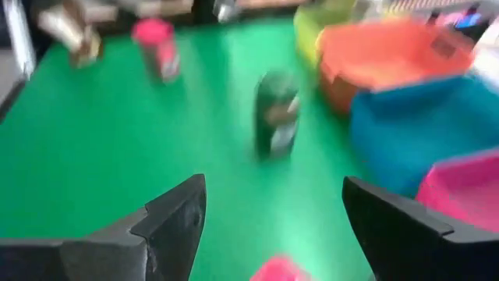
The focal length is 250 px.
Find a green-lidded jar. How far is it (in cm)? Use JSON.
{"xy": [277, 102], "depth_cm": 27.2}
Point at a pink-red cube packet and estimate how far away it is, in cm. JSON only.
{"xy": [279, 269], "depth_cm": 18.0}
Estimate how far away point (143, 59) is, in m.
0.530
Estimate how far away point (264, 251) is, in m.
0.265
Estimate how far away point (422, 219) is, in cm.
6.6
